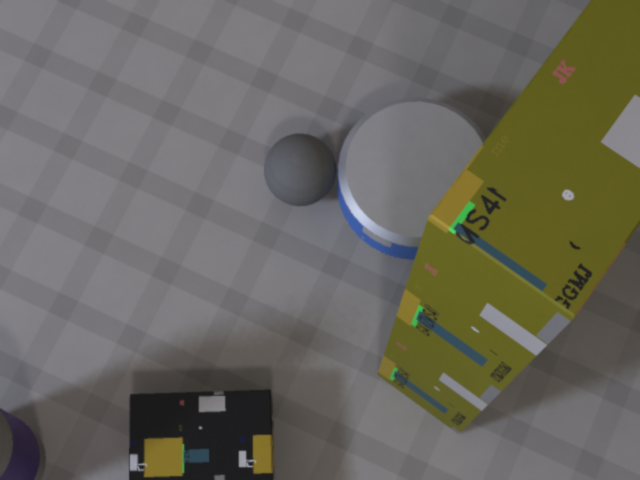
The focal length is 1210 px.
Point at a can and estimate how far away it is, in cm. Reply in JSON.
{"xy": [402, 170], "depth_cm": 65.0}
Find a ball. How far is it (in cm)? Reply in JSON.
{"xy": [300, 169], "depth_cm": 64.6}
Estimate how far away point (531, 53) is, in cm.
70.8
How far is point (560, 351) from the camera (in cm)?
66.0
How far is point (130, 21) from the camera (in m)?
0.711
